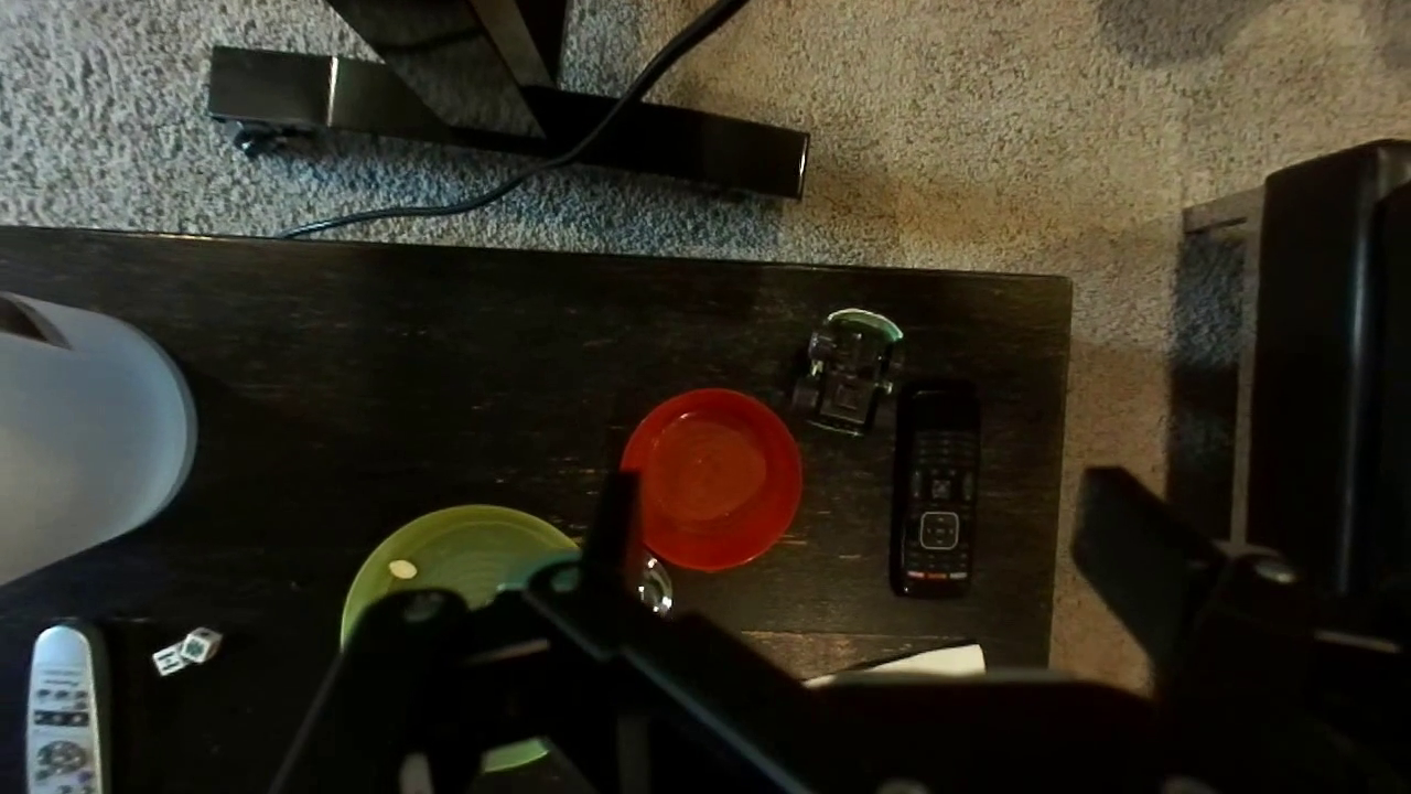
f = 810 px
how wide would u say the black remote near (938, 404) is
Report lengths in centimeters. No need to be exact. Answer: approx. 6 centimeters
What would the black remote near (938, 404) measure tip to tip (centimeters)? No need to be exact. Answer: approx. 15 centimeters
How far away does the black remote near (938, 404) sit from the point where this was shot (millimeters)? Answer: approx. 563 millimeters
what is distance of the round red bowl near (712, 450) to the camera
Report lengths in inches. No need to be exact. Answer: approx. 22 inches
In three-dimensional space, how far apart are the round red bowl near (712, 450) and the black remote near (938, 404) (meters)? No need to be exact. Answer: approx. 0.16 meters
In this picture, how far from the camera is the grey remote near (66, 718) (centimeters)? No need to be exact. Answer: approx. 55 centimeters
